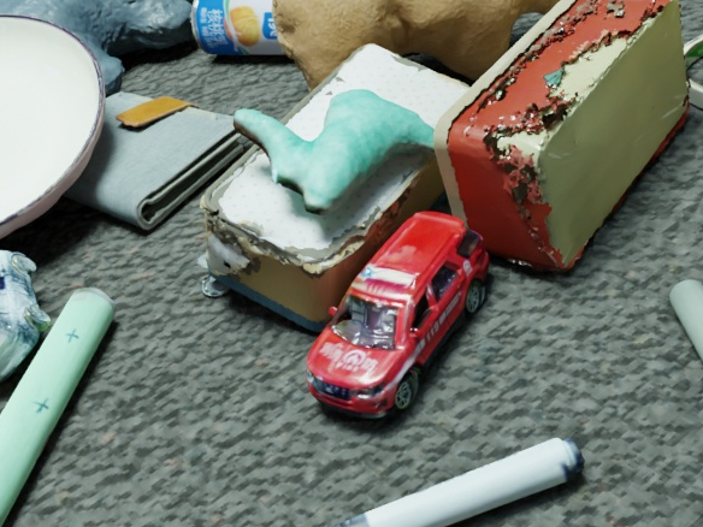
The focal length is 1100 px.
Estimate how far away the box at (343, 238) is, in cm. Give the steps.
Edge pixels: (419, 63), (206, 295)
True size ≈ 17.3 cm
Size in the image = √((419 − 206)² + (295 − 63)²) = 315 px
Depth = focal length × true size / size in the image = 1100 × 17.3 / 315 = 60.4 cm
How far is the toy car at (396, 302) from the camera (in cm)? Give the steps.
Edge pixels: (464, 223), (332, 409)
True size ≈ 11.0 cm
Size in the image = √((464 − 332)² + (409 − 223)²) = 228 px
Depth = focal length × true size / size in the image = 1100 × 11.0 / 228 = 53.1 cm
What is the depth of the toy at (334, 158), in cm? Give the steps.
Edge pixels: (272, 179), (401, 105)
True size ≈ 7.4 cm
Size in the image = √((401 − 272)² + (179 − 105)²) = 149 px
Depth = focal length × true size / size in the image = 1100 × 7.4 / 149 = 54.6 cm
